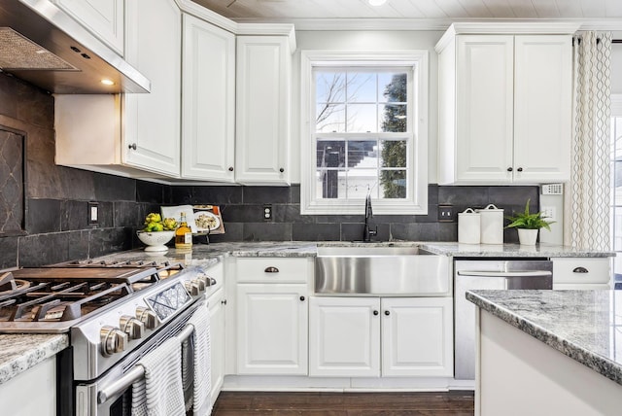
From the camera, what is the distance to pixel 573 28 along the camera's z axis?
8.59 feet

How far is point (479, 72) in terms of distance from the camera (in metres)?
2.65

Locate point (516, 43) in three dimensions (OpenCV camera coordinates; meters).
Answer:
(1.45, -1.16, 2.64)

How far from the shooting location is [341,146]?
123 inches

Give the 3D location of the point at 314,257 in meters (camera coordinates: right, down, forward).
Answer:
(0.02, 0.31, 2.33)

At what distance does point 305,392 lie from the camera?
238 centimetres

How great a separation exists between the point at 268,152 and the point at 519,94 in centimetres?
182

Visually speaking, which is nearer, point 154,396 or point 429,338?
point 154,396

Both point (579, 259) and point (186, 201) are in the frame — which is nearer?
point (579, 259)

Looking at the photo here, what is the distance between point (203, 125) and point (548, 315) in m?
2.18

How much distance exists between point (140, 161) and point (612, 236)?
3526 mm

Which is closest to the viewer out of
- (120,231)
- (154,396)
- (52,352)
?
(52,352)

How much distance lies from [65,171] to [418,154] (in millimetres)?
2398

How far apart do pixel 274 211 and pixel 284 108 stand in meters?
0.82

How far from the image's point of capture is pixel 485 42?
104 inches

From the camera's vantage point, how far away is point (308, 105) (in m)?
3.03

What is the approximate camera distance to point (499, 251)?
234 cm

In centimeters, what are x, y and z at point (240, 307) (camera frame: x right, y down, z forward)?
(-44, 62, 231)

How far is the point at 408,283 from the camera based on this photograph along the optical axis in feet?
7.56

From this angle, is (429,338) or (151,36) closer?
(151,36)

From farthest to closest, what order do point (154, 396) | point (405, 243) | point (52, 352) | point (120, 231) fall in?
point (405, 243) → point (120, 231) → point (154, 396) → point (52, 352)

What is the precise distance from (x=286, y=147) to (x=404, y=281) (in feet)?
3.98

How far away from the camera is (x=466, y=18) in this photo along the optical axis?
293cm
